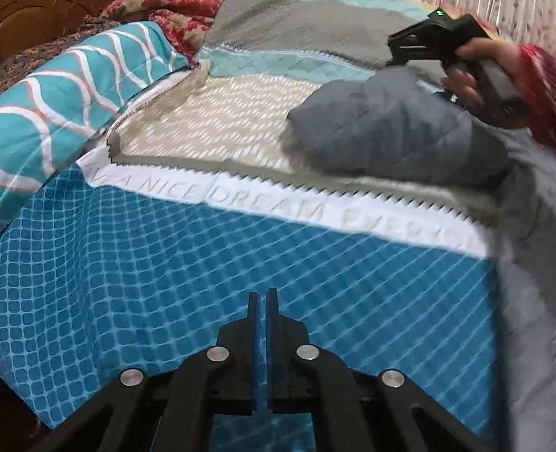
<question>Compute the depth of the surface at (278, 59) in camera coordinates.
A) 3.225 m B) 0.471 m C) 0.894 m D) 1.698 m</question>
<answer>B</answer>
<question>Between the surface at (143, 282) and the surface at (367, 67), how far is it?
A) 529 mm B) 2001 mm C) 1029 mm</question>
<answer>A</answer>
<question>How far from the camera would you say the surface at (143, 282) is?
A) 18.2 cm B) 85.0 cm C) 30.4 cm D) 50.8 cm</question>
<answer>A</answer>
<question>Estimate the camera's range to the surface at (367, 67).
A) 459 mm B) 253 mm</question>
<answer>A</answer>
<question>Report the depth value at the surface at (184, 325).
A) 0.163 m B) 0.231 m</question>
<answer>A</answer>
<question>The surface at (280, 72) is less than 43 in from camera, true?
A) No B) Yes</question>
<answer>B</answer>
